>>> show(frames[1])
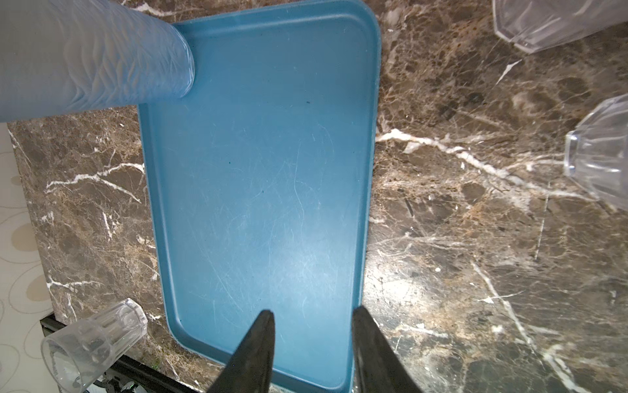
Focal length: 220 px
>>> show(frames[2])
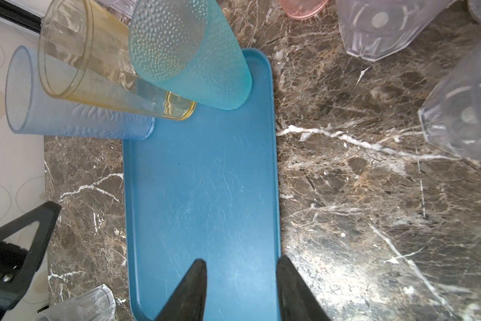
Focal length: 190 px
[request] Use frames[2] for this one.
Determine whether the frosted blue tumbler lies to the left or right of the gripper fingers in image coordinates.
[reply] left
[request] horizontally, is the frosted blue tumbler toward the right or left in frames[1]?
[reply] left
